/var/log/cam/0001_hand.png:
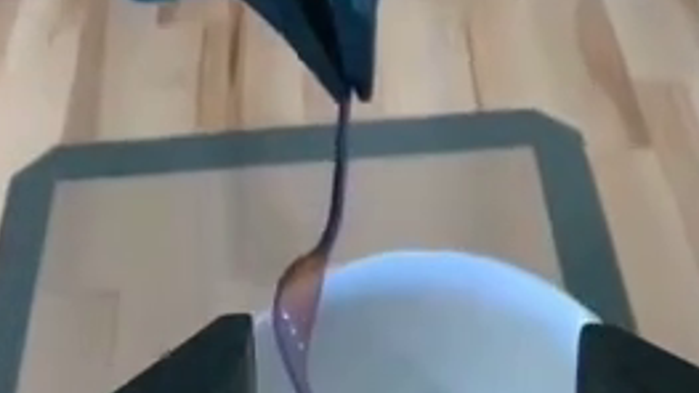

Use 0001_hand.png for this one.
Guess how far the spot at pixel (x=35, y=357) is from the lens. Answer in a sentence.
The z-distance from the camera to the spot at pixel (x=35, y=357) is 382 millimetres.
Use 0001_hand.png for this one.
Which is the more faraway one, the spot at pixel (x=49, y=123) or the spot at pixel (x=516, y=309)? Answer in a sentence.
Of the two, the spot at pixel (x=49, y=123) and the spot at pixel (x=516, y=309), the farther is the spot at pixel (x=49, y=123).
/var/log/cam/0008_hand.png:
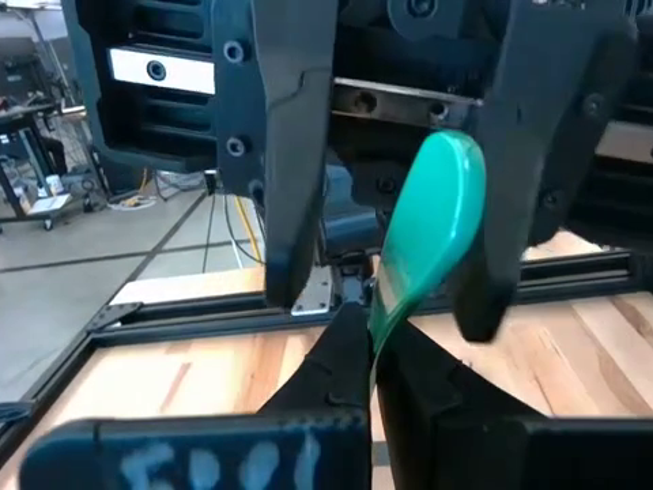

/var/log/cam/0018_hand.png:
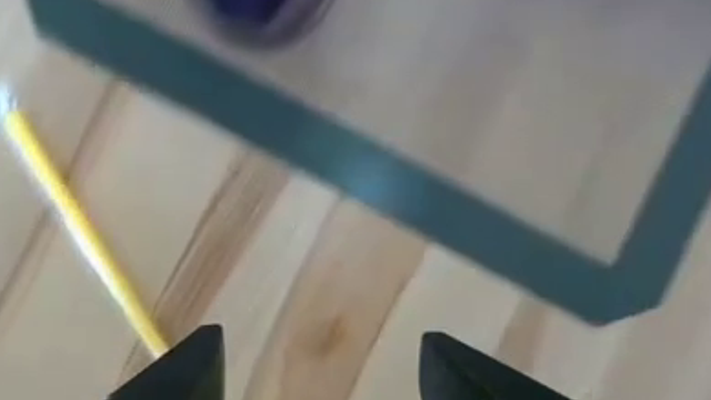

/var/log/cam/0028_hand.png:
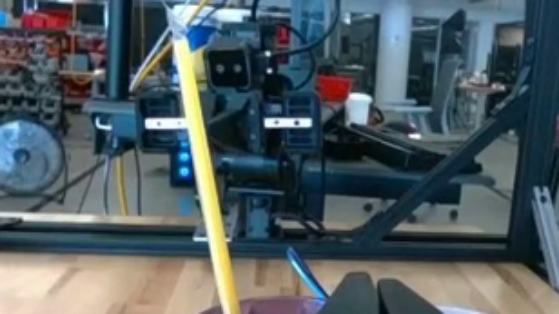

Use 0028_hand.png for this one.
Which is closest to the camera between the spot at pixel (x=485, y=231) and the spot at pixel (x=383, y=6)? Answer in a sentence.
Between the spot at pixel (x=485, y=231) and the spot at pixel (x=383, y=6), the one closer to the camera is the spot at pixel (x=485, y=231).
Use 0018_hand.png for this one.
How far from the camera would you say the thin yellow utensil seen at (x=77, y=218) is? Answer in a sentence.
Looking through the camera, the thin yellow utensil seen at (x=77, y=218) is about 219 millimetres away.
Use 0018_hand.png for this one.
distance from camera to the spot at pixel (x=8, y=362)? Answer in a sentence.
The distance from the camera to the spot at pixel (x=8, y=362) is 209 millimetres.
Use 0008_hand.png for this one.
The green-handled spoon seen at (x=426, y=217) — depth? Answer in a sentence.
The green-handled spoon seen at (x=426, y=217) is at a depth of 76 millimetres.
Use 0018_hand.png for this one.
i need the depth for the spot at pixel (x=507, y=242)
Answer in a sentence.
The distance between the lens and the spot at pixel (x=507, y=242) is 254 millimetres.
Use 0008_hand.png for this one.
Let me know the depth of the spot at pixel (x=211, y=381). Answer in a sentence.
The photo places the spot at pixel (x=211, y=381) at a depth of 507 millimetres.
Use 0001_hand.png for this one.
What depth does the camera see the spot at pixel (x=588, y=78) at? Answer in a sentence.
The spot at pixel (x=588, y=78) has a depth from the camera of 467 millimetres.
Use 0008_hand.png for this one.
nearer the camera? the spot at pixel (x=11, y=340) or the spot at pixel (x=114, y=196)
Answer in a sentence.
Of the spot at pixel (x=11, y=340) and the spot at pixel (x=114, y=196), the lower depth value goes to the spot at pixel (x=11, y=340).
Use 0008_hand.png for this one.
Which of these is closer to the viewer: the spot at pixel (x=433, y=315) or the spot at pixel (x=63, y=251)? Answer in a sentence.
From the camera's viewpoint, the closer of the spot at pixel (x=433, y=315) and the spot at pixel (x=63, y=251) is the spot at pixel (x=433, y=315).
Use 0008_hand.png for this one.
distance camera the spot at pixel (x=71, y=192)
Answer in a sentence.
Looking through the camera, the spot at pixel (x=71, y=192) is about 3818 millimetres away.
